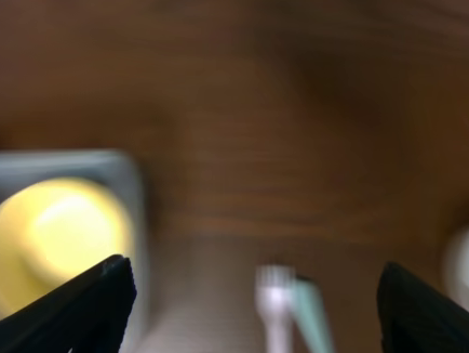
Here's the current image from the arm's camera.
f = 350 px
To line up with the white fork at pixel (x=273, y=275), the gripper must shift right.
The remaining forward travel before the fingers are even with the white fork at pixel (x=273, y=275) is 20.1 cm.
